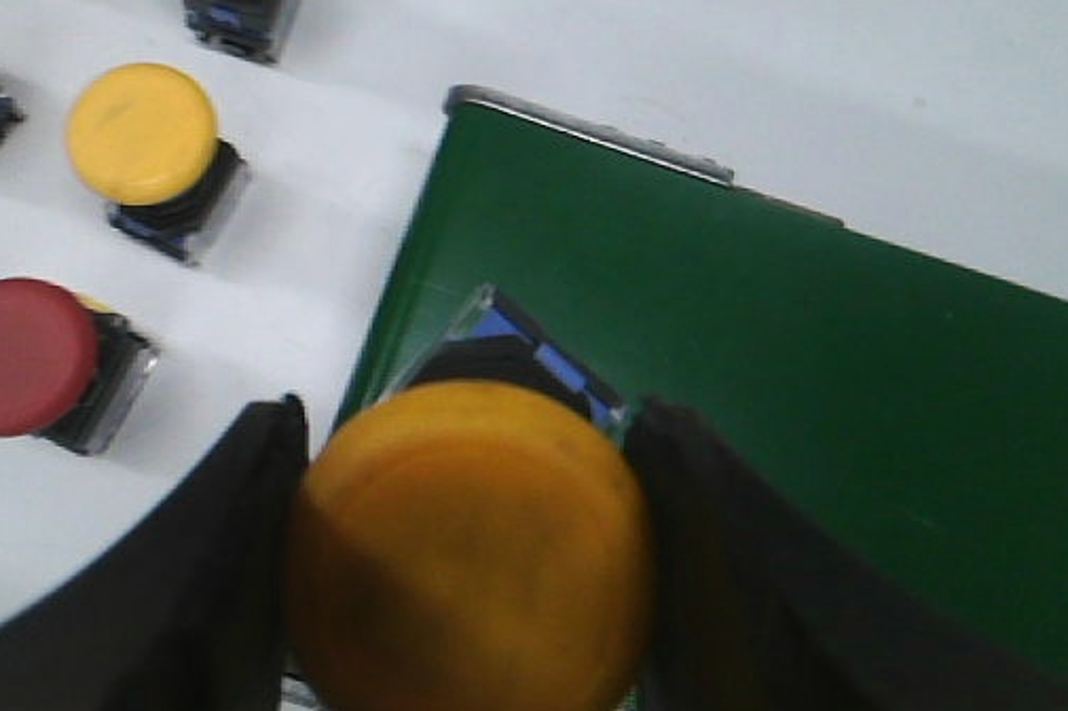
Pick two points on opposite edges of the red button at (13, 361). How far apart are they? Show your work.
Actual size ≈ 3.8 cm
Endpoints: (13, 278), (13, 434)
Apparent size = 434 − 278 = 156 px
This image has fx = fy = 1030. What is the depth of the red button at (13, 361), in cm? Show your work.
Depth = focal length × actual size ÷ apparent size = 1030 × 3.8 ÷ 156 = 25.1 cm
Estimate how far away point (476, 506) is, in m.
0.104
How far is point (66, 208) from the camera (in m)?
0.336
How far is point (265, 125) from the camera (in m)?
0.349
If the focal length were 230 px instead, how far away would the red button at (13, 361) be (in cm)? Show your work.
Depth = focal length × actual size ÷ apparent size = 230 × 3.8 ÷ 156 = 5.6 cm
